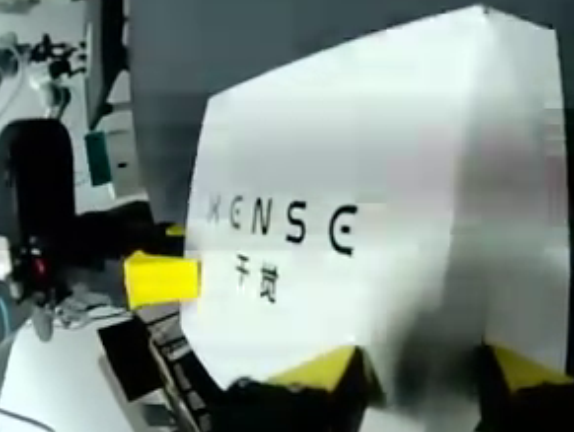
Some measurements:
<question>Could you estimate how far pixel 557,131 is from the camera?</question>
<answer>109mm from the camera.</answer>
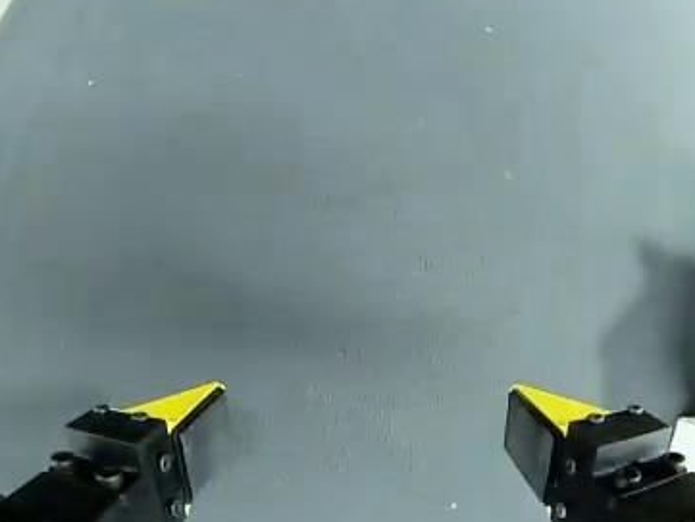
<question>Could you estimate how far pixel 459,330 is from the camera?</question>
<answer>181mm from the camera.</answer>
